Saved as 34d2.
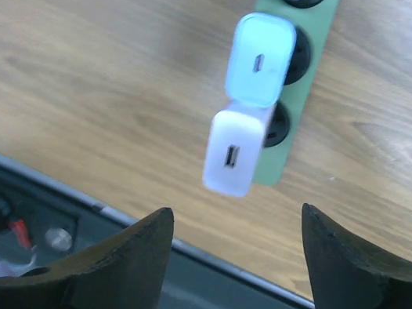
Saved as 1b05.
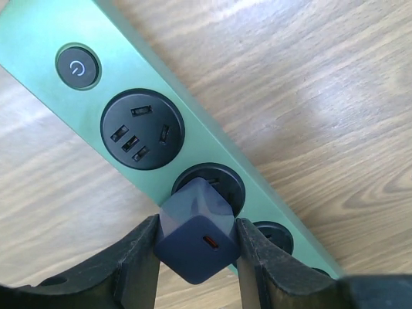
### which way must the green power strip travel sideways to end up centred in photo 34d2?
Left.

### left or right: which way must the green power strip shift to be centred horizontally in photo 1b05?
Right.

